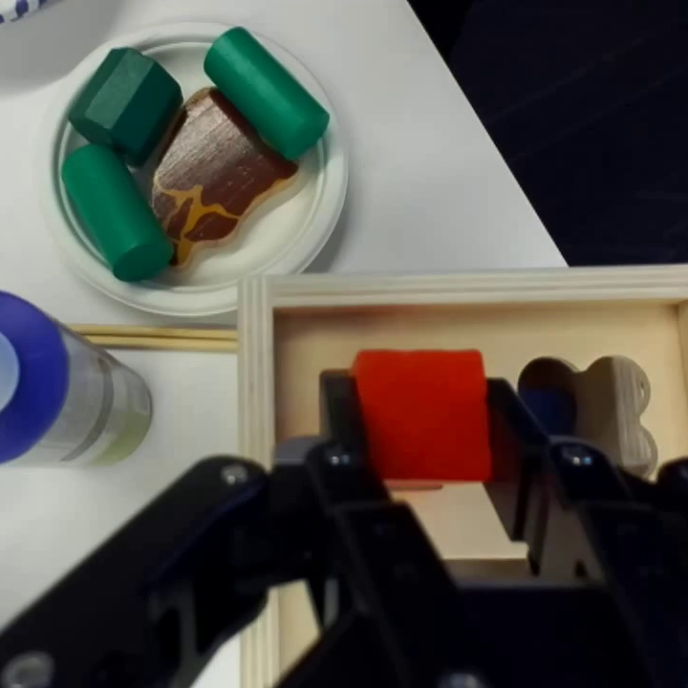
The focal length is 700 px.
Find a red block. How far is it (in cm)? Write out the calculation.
Pixel: (419, 385)
Edges: (421, 351), (421, 480)
Span in the image = 480 - 351 = 129 px
Physical span ≈ 3.0 cm
Depth = focal length × physical span / span in the image = 700 × 3.0 / 129 = 16.3 cm
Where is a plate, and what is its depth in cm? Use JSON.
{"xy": [283, 235], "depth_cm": 34.2}
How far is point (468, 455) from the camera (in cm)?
15.2
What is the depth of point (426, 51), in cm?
36.8
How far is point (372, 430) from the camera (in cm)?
15.3
